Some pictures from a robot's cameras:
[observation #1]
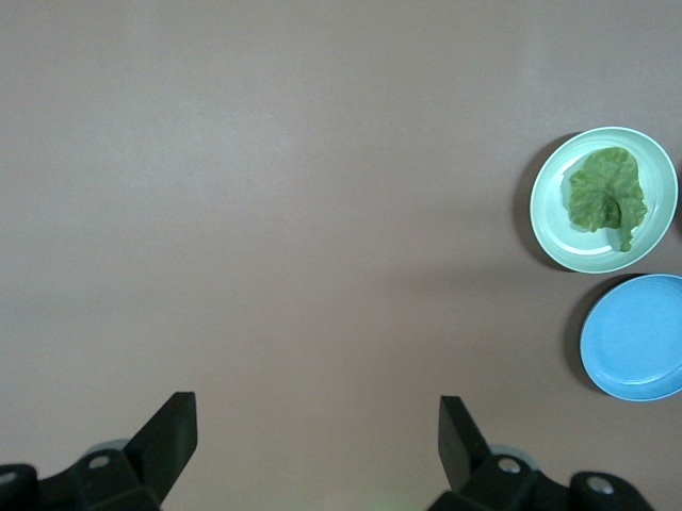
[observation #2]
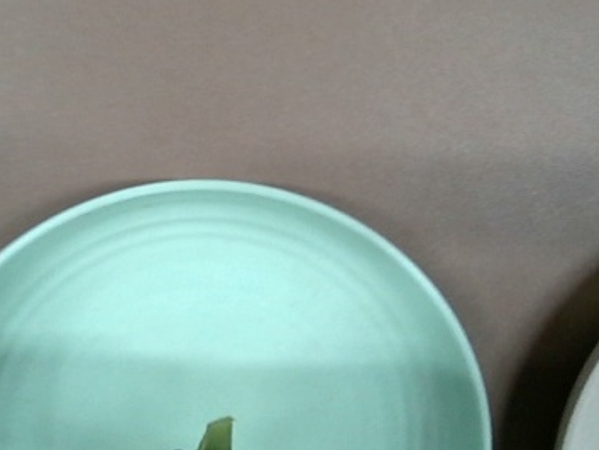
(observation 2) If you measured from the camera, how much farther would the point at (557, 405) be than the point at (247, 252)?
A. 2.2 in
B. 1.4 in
B. 1.4 in
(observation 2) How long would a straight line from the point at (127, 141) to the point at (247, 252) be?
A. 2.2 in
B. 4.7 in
A. 2.2 in
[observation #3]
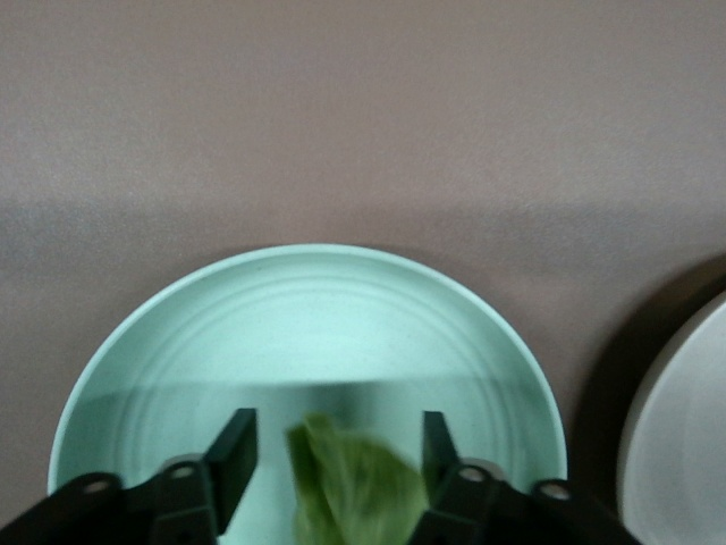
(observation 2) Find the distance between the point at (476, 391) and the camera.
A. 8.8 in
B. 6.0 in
A. 8.8 in
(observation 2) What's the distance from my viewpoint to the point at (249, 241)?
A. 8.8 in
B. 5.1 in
A. 8.8 in
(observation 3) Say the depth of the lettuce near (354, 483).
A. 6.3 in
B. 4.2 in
A. 6.3 in
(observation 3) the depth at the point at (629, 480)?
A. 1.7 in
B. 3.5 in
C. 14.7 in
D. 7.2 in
D. 7.2 in
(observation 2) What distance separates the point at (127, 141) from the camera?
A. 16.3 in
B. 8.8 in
B. 8.8 in
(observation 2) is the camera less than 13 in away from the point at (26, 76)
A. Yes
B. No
A. Yes
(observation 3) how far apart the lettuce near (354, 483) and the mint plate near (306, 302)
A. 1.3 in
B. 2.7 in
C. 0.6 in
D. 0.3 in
B. 2.7 in
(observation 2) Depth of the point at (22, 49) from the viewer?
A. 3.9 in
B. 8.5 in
B. 8.5 in
